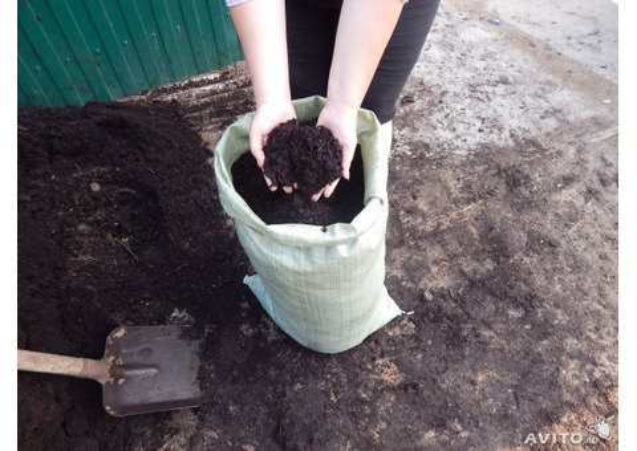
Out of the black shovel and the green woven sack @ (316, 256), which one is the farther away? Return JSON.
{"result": "black shovel"}
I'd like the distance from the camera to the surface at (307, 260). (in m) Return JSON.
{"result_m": 1.2}
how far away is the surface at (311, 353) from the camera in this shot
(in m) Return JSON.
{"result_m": 1.5}
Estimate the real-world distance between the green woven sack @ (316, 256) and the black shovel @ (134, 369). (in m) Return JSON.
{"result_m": 0.6}
